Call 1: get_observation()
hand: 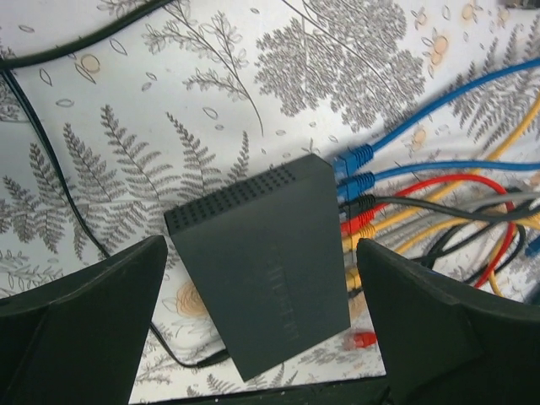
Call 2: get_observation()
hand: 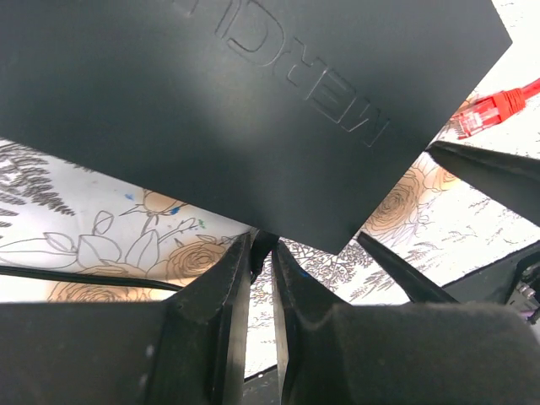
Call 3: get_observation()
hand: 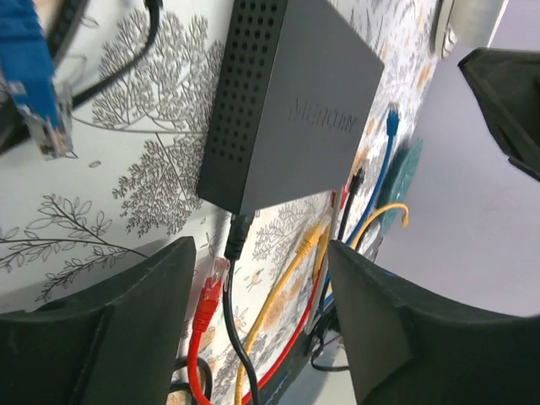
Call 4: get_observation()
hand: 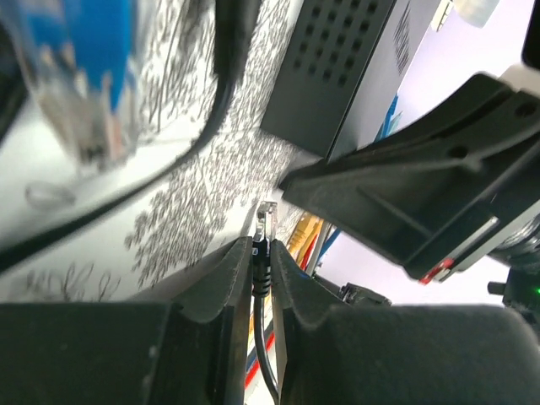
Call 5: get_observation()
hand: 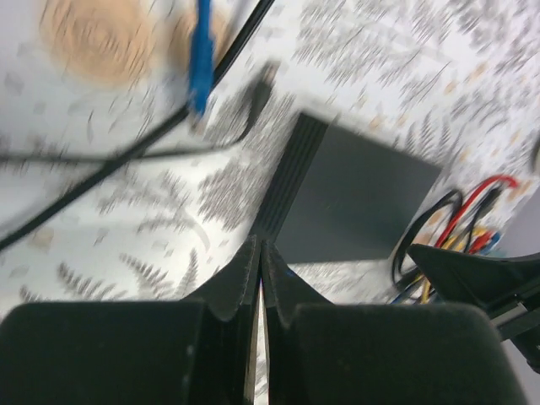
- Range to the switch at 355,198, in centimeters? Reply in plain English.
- Roughly 23.2 cm.
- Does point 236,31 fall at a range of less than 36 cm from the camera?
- Yes
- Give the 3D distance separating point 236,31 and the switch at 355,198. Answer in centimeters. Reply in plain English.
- Close to 13.4 cm.
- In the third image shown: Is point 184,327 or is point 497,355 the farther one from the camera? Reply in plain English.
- Point 184,327 is the more distant one.
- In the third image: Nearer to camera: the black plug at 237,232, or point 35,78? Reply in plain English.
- Point 35,78, I think.
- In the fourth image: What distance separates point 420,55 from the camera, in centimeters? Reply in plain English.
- 62.1 cm, roughly.
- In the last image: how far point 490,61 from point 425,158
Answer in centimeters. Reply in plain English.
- Roughly 9.8 cm.
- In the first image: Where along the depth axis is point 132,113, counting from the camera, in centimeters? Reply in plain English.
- 16.0 cm or so.
